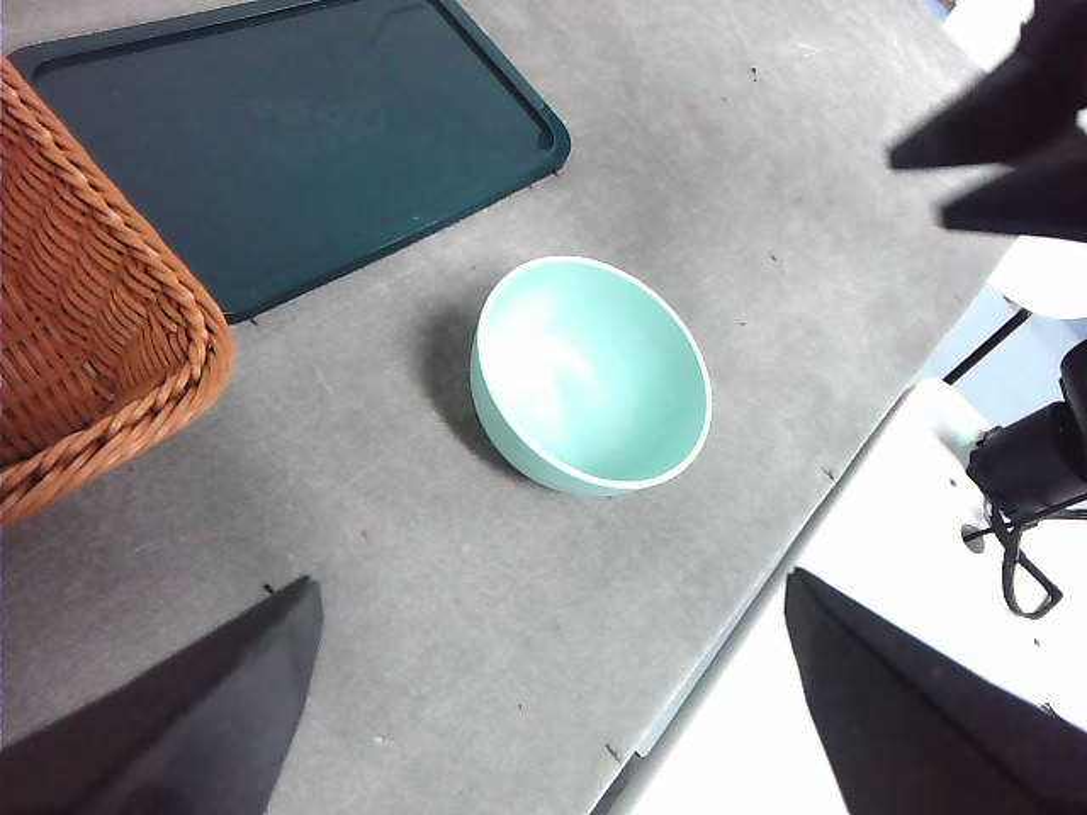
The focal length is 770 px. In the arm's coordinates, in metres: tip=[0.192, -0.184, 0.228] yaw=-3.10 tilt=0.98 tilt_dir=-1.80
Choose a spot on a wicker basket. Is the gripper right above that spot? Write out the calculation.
Wicker basket: at (114, 340)
Where the gripper would land: (355, 775)
Error right in the picture ≈ -0.116 m
Error up in the picture ≈ 0.141 m
Picture right, in the arm's axes = (cos(yaw), sin(yaw)) = (cos(-3.10), sin(-3.10)) = (-0.999, -0.042)
Picture up, in the arm's axes = (-sin(yaw), cos(yaw)) = (0.042, -0.999)
Move = error right × picture right + error up × picture up = -0.116 × (-0.999, -0.042) + 0.141 × (0.042, -0.999) = (0.122, -0.136) m
Target = tip + move = (0.192, -0.184) + (0.122, -0.136) = (0.314, -0.320) m
Distance to move = √(0.122² + (-0.136)²) = 0.183 m
Lined up (within 0.02 m)? 0.183 ≥ 0.02, so no
